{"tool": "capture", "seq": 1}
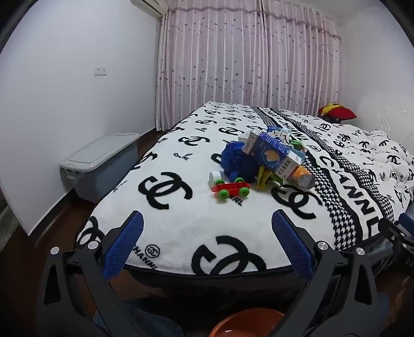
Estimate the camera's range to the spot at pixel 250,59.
approximately 1.88 metres

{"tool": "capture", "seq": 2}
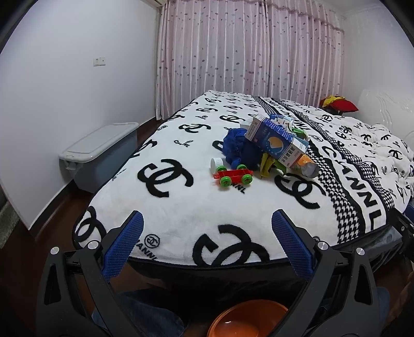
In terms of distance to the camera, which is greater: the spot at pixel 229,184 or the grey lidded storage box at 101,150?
the grey lidded storage box at 101,150

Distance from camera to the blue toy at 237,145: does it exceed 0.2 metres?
yes

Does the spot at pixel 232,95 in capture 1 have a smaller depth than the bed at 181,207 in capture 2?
no

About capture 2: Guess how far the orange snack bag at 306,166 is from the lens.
approximately 0.28 metres

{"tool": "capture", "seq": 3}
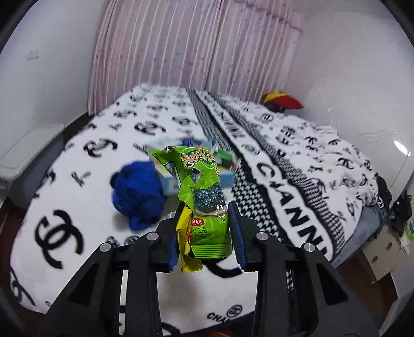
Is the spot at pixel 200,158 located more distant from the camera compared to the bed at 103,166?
no

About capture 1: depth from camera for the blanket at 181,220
approximately 0.26 metres

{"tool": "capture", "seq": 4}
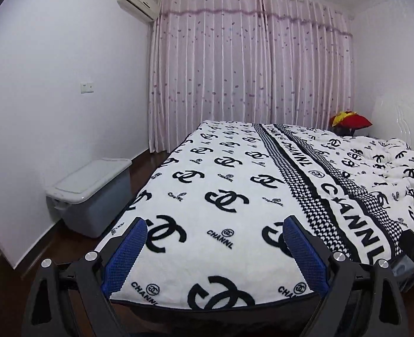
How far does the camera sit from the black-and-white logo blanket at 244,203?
approximately 0.46 metres

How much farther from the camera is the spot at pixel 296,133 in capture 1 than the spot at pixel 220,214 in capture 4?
0.32 metres

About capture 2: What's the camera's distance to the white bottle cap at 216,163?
approximately 0.30 metres

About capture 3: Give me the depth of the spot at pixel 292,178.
approximately 0.47 metres

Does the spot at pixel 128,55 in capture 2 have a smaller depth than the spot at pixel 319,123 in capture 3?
yes

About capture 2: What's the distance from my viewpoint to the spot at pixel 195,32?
approximately 1.72 metres

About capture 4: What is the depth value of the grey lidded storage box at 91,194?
approximately 0.91 metres

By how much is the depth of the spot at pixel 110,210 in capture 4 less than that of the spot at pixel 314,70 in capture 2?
0.55 metres

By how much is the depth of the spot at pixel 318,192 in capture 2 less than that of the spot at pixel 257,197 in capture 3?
0.09 metres

